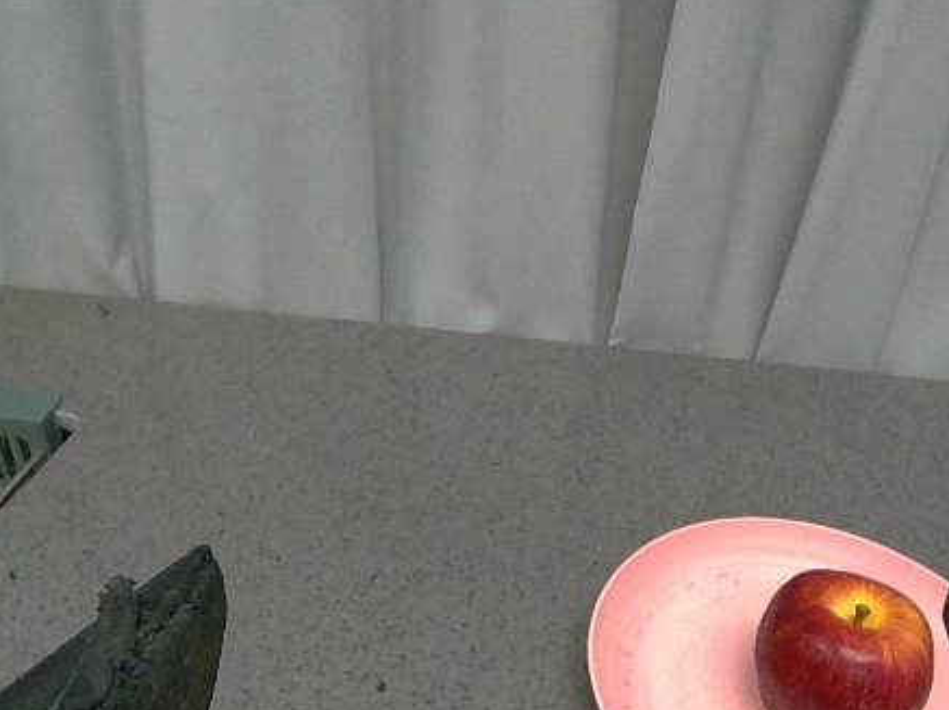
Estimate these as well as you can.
[request] To hold on to the apple with a single half-width crop, which side should I cut away, left or right? Format: JSON
[reply] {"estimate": "left"}
[request] Is the apple's pixel x-coordinate greater than half the image width? Format: JSON
[reply] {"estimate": "yes"}
